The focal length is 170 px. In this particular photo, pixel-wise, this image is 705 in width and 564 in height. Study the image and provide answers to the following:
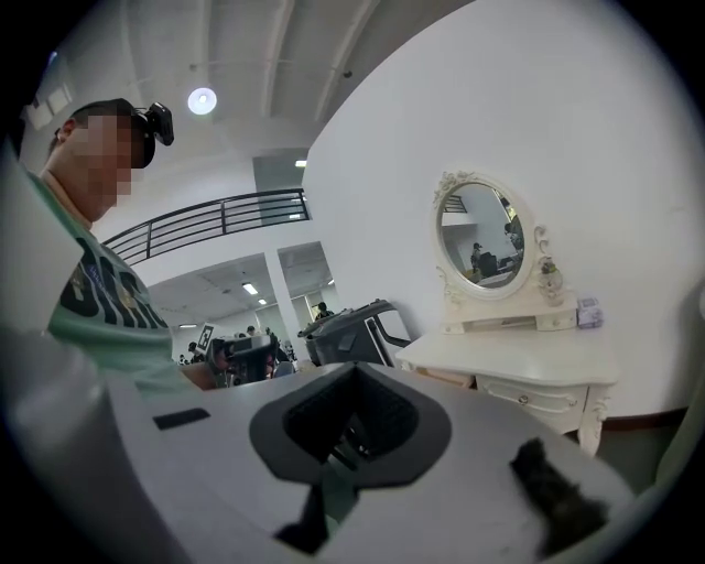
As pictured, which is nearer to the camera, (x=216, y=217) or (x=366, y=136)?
(x=366, y=136)

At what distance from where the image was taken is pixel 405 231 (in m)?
1.170

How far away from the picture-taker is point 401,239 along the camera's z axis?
4.041 ft

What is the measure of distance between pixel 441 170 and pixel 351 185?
104.4 cm

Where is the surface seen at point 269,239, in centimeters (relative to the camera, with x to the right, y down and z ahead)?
(-145.8, -70.0, 263.5)

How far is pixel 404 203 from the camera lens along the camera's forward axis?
3.603 feet

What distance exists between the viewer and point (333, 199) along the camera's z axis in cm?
206.3

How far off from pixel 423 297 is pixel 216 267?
10.006 ft

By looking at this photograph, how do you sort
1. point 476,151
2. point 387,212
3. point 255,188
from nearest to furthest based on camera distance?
point 476,151 → point 387,212 → point 255,188

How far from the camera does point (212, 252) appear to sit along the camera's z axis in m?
2.236

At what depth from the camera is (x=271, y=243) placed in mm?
2635

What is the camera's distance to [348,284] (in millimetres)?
2366

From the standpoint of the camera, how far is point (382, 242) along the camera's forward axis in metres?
1.442

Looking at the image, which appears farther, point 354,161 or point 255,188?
point 255,188

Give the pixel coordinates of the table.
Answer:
(518, 358)

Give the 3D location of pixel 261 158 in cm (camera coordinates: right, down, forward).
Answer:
(-227.1, -300.0, 322.7)

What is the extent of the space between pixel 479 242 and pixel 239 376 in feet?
3.564

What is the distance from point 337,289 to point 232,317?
4.678 metres
